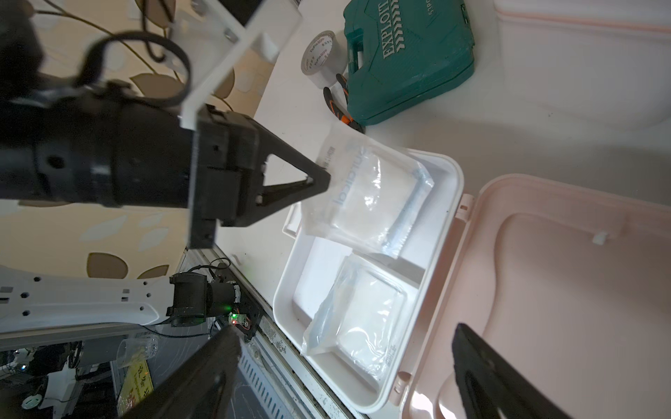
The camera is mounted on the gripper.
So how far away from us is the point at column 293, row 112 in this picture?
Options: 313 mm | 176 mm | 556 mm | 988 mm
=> 556 mm
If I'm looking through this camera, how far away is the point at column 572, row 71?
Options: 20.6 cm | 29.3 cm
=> 20.6 cm
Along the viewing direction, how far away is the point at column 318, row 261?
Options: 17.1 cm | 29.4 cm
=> 29.4 cm
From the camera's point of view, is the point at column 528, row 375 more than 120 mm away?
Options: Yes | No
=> Yes
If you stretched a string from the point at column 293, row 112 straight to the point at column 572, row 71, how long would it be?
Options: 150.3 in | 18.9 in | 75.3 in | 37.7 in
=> 18.9 in
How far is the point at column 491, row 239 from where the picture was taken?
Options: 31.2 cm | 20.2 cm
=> 20.2 cm
